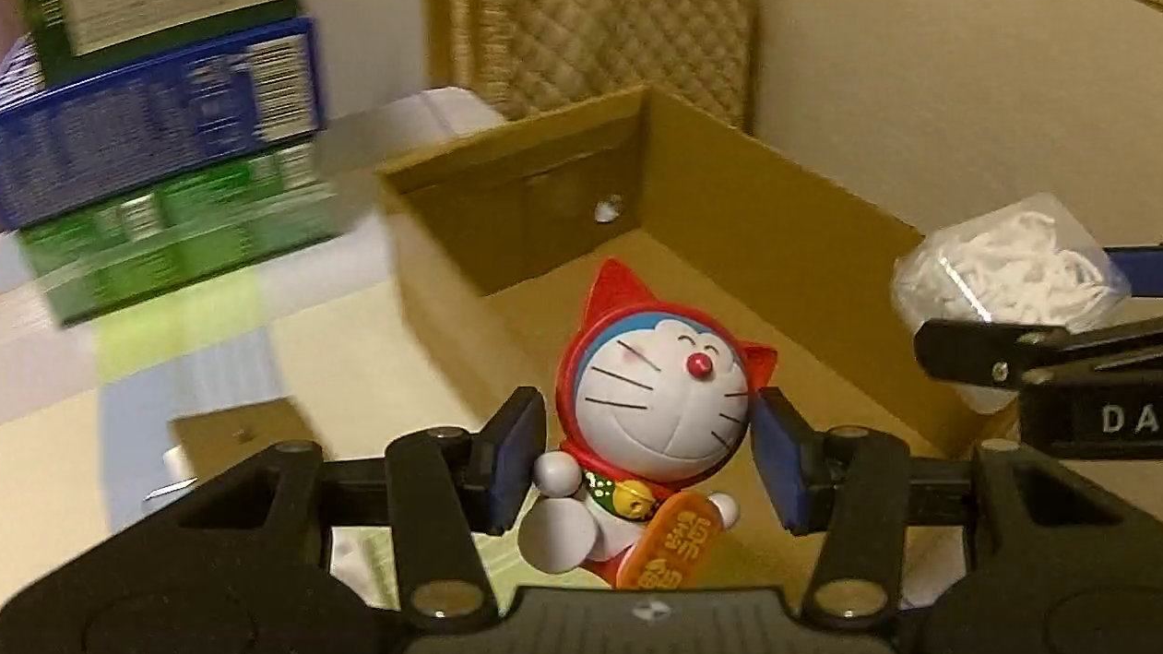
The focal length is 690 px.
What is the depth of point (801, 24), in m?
0.947
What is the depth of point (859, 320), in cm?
41.6
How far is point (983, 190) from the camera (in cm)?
81.0
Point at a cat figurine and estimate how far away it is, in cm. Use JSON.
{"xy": [654, 387], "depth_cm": 13.4}
